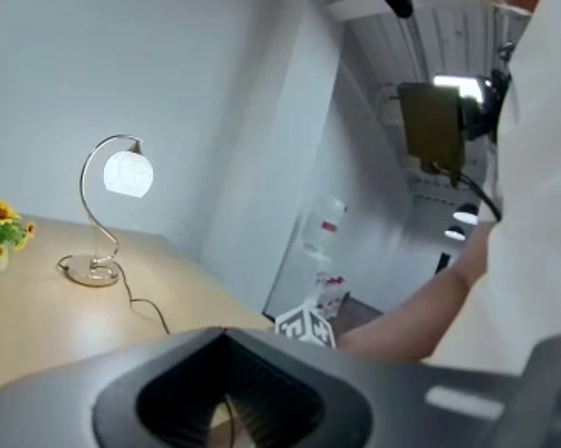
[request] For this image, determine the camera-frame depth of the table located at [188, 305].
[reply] 57.5 centimeters or so.
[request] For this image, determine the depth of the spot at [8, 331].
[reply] 18.2 centimeters or so.
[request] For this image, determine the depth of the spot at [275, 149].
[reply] 128.4 centimeters or so.
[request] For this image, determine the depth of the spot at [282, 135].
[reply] 129.2 centimeters or so.
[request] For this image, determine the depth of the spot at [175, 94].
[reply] 93.9 centimeters or so.
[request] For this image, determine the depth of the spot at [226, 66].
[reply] 111.4 centimeters or so.
